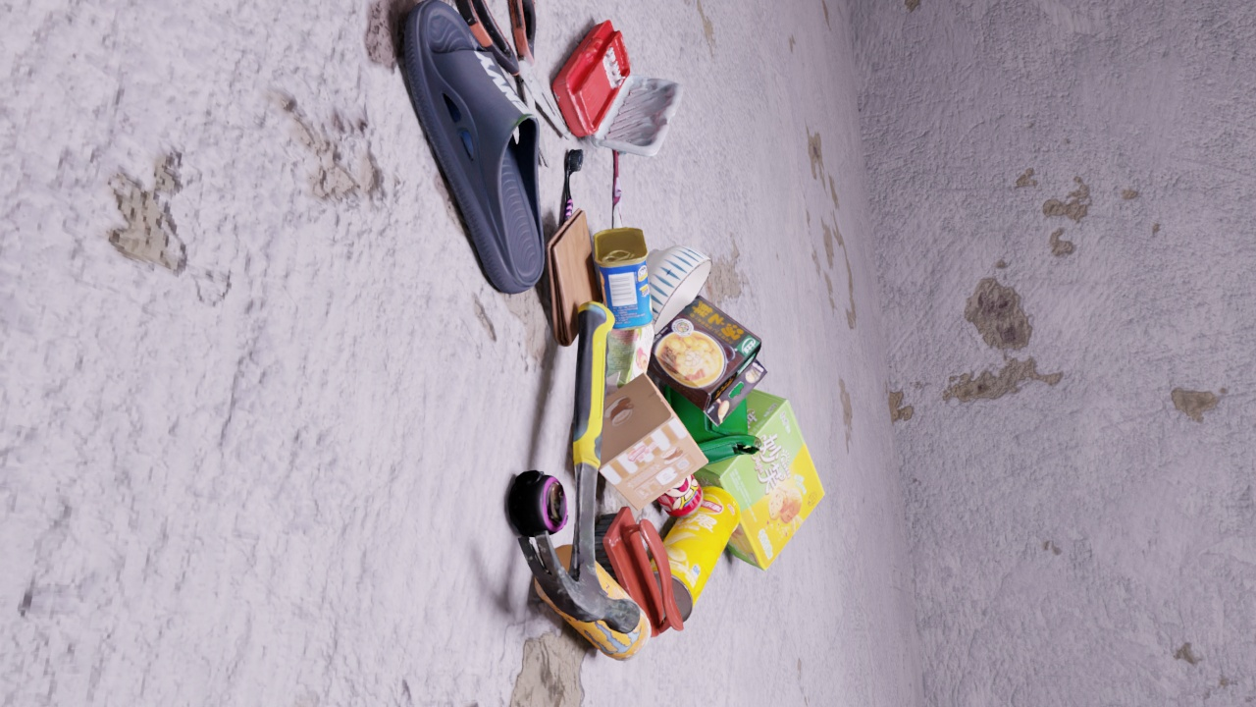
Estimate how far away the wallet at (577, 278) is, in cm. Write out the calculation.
Opposite edges: (562, 224), (572, 343)
Physical span across the line of sight ≈ 12.5 cm
Apparent span = sqrt((572 - 562)^2 + (343 - 224)^2) = 119 px
Focal length ≈ 900 px
Distance = focal length * physical span / apparent span = 900 * 12.5 / 119 = 94.5 cm
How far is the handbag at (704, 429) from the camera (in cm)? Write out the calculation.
Opposite edges: (665, 386), (716, 462)
Physical span across the line of sight ≈ 11.7 cm
Apparent span = sqrt((716 - 665)^2 + (462 - 386)^2) = 92 px
Distance = focal length * physical span / apparent span = 900 * 11.7 / 92 = 114.5 cm
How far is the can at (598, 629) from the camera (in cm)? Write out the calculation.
Opposite edges: (555, 551), (650, 636)
Physical span across the line of sight ≈ 12.1 cm
Apparent span = sqrt((650 - 555)^2 + (636 - 551)^2) = 127 px
Distance = focal length * physical span / apparent span = 900 * 12.1 / 127 = 85.7 cm
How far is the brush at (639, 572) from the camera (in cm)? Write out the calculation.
Opposite edges: (625, 506), (679, 631)
Physical span across the line of sight ≈ 14.2 cm
Apparent span = sqrt((679 - 625)^2 + (631 - 506)^2) = 136 px
Distance = focal length * physical span / apparent span = 900 * 14.2 / 136 = 94.0 cm
